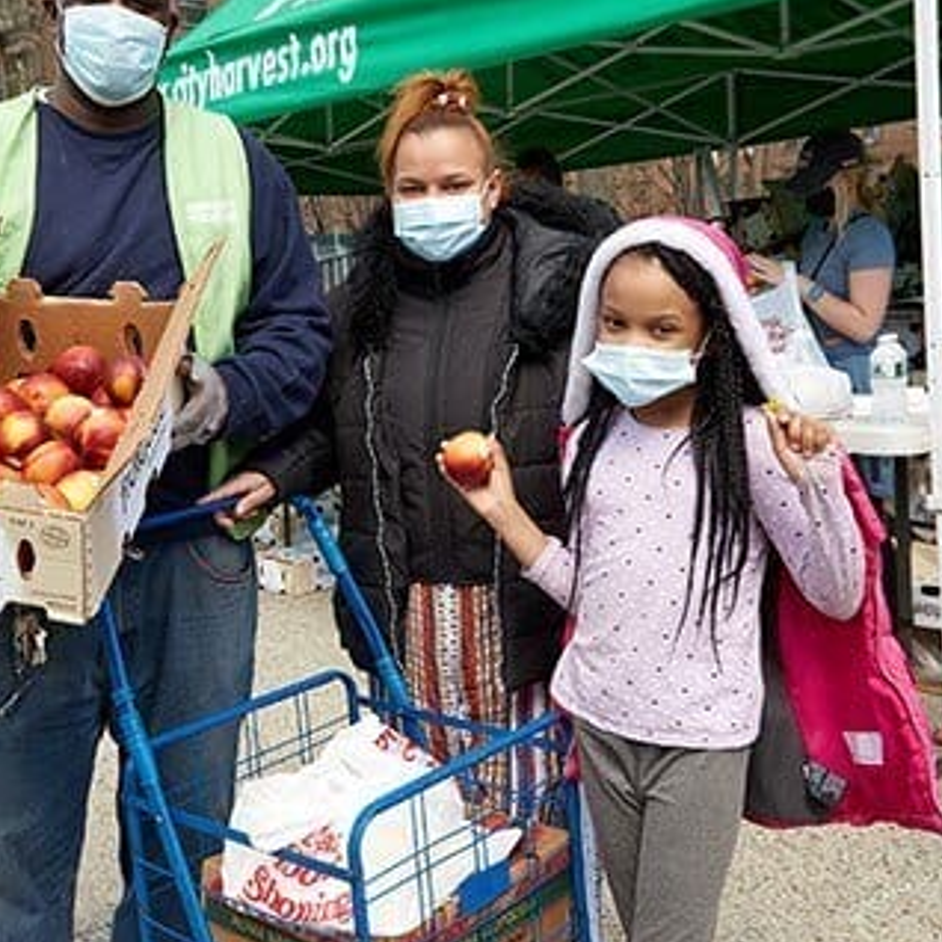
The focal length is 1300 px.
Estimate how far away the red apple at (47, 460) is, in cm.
180.5
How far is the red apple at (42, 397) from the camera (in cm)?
193.0
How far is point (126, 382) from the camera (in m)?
1.93
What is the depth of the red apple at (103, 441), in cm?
182.4
